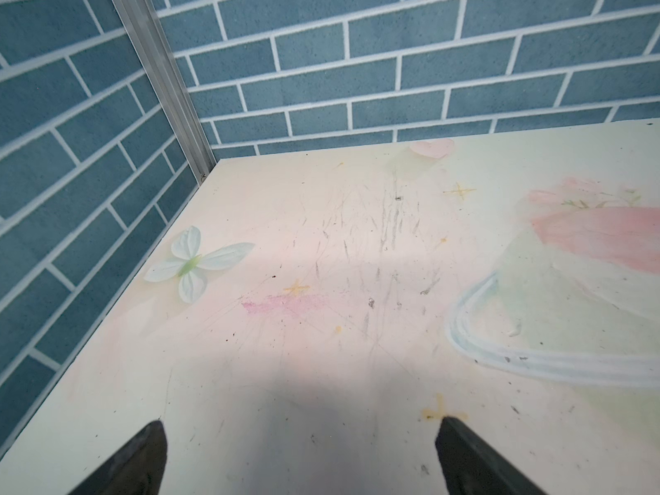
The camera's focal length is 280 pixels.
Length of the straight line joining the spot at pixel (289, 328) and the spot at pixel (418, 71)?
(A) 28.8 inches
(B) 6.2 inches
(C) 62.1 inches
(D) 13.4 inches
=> D
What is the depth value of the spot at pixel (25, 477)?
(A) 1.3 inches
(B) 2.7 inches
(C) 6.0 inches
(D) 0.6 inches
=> C
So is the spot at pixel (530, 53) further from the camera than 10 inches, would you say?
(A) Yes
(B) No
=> A
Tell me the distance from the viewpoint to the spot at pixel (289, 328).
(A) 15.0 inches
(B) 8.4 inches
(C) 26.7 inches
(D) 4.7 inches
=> B
